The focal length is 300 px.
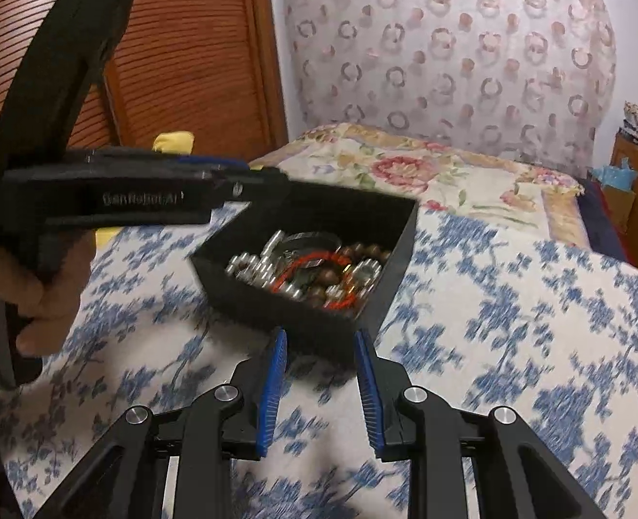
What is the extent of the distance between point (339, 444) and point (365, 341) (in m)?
0.077

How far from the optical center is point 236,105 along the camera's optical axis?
1.099 meters

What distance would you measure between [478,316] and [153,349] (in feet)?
0.819

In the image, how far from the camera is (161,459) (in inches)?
2.19

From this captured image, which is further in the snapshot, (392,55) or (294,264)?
(392,55)

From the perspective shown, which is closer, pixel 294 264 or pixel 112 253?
pixel 294 264

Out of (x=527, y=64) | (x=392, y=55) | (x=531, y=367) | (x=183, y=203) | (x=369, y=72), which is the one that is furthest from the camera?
(x=369, y=72)

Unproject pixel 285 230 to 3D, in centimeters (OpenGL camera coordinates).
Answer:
(-3.2, 2.8, -28.6)

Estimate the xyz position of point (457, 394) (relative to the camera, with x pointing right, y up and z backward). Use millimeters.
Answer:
(84, -81, -154)

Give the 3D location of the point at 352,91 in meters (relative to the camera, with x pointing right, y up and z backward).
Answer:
(0.236, 1.207, -1.895)

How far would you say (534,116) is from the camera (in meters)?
1.369

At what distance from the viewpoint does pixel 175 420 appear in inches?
2.66

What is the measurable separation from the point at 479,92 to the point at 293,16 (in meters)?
1.428

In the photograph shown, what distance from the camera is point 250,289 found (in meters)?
0.170

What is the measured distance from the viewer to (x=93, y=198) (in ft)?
0.235

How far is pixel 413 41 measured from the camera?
147.7cm

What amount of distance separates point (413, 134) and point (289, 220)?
6.357 feet

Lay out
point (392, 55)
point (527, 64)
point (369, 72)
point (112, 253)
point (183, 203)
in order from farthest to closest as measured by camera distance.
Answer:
1. point (369, 72)
2. point (392, 55)
3. point (527, 64)
4. point (112, 253)
5. point (183, 203)

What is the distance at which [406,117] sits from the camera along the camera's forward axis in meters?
1.837

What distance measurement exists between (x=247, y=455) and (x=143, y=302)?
0.234m

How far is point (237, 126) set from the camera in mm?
1144

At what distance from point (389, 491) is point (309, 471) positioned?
44 millimetres

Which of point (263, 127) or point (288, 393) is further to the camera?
point (263, 127)
